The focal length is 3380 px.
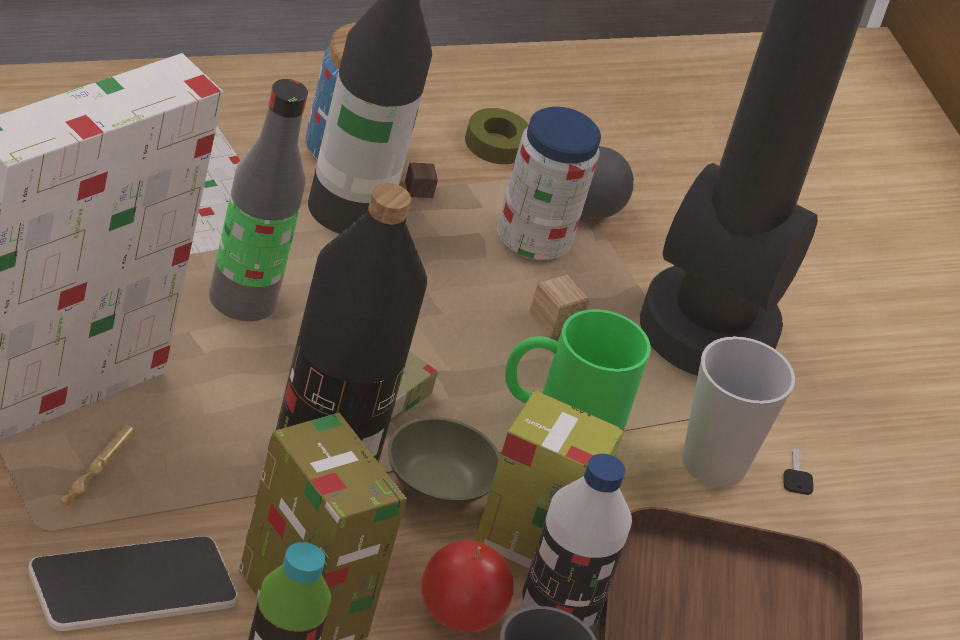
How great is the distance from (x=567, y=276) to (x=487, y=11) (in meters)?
0.45

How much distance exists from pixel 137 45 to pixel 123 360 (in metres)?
0.53

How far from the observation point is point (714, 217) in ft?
9.55

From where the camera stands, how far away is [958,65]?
3336 millimetres

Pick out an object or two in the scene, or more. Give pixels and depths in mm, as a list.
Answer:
- box (539, 471): 2694 mm
- jar (549, 183): 2988 mm

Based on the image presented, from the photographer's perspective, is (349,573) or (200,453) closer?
(349,573)

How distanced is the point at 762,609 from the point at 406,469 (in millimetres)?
316

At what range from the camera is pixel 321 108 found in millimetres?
3058

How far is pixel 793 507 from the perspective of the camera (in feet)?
9.46

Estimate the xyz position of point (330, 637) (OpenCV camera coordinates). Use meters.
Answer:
(-0.116, 0.247, 2.632)

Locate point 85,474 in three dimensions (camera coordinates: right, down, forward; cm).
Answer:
(-31.7, 12.4, 271.1)

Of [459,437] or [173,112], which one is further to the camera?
[459,437]

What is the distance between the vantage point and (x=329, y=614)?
2609 millimetres

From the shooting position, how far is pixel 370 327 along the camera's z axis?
2.61 m

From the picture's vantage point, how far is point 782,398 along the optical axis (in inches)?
110.76

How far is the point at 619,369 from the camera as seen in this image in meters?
2.80

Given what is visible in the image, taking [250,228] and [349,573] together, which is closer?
[349,573]

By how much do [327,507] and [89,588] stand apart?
218mm
